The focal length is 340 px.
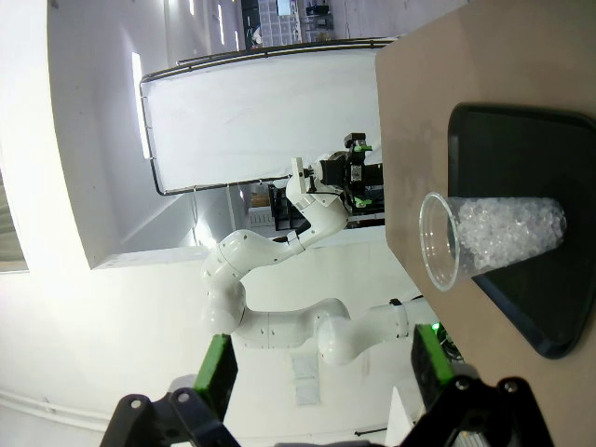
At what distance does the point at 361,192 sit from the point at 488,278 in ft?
0.997

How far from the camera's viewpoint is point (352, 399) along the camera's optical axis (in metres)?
2.440

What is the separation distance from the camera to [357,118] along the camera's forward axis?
226.9cm

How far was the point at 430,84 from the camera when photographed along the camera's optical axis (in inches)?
21.28

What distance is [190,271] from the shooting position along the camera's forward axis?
1.986 metres

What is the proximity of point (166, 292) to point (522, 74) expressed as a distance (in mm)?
2145

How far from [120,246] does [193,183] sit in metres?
0.828

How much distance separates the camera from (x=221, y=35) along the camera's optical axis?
5.793 meters

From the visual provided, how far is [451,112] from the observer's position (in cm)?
48.8

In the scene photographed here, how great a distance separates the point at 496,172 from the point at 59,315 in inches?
111.39

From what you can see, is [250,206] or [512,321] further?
[250,206]

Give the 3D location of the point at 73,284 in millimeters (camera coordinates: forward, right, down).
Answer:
(2005, -1636, 365)

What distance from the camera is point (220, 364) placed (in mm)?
120

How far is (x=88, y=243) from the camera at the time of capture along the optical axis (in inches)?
81.04

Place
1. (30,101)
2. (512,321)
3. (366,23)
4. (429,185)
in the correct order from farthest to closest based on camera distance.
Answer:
(366,23)
(30,101)
(429,185)
(512,321)

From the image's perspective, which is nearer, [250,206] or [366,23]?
[366,23]

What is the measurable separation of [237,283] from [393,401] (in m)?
0.827

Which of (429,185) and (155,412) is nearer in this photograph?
(155,412)

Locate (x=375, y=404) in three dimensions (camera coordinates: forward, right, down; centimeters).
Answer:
(247.2, 64.8, 142.5)

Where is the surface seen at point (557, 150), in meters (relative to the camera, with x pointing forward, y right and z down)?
(0.262, 0.269, -0.087)

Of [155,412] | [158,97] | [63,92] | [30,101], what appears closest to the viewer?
[155,412]

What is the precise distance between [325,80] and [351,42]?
372 millimetres

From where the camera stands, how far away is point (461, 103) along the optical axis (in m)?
0.429
